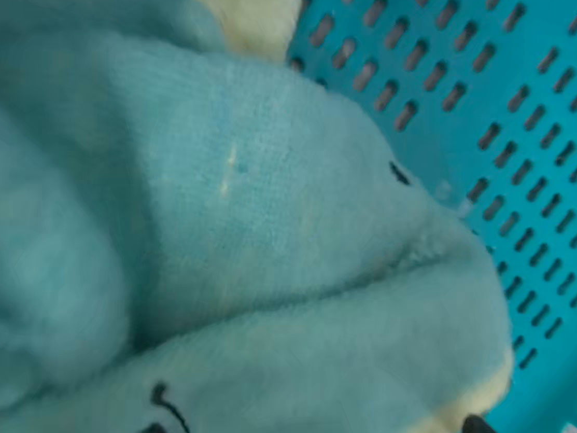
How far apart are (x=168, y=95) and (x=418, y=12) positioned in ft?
0.27

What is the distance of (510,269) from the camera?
0.416 feet

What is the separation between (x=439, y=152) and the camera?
0.12 metres

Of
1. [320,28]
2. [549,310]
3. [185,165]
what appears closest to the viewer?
[185,165]

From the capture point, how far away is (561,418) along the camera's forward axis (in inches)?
5.45

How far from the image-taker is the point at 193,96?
0.09 meters

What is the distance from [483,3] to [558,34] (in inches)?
1.18

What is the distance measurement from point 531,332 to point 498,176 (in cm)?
6.3

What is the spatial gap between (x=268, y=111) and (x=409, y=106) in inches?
2.17

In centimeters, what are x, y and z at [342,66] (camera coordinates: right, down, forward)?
(1.8, -4.4, 11.2)

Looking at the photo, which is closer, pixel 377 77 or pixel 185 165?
pixel 185 165

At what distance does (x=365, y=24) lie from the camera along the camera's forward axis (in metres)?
0.11

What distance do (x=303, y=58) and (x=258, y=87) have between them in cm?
3.0

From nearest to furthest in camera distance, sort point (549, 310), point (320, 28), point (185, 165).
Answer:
1. point (185, 165)
2. point (320, 28)
3. point (549, 310)

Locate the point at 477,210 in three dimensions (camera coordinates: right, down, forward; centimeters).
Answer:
(6.9, -0.2, 12.2)

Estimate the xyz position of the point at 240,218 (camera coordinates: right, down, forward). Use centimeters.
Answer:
(-1.2, 0.1, 9.4)

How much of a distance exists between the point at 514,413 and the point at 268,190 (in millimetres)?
138

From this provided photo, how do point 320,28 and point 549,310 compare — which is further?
point 549,310

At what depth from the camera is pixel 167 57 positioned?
84mm

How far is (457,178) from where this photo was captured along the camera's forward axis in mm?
120

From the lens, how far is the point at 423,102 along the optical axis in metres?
0.12

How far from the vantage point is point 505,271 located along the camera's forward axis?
12.7 centimetres

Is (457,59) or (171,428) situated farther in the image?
(457,59)
